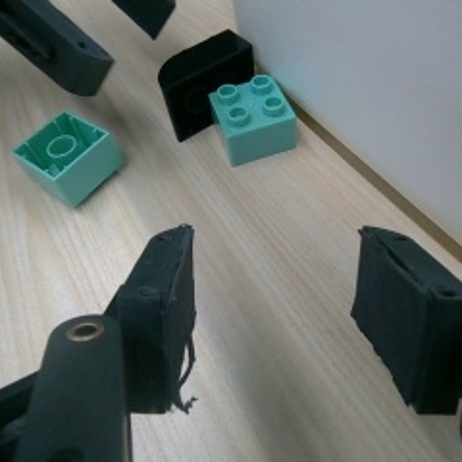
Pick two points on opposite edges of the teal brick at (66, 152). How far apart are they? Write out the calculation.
Actual size ~ 3.7 cm
Opposite edges: (44, 127), (97, 186)
Size in pixels = sqrt((97 - 44)**2 + (186 - 127)**2) = 79 px
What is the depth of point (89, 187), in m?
0.185
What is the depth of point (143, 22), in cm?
20.2
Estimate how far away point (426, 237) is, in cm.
16.1
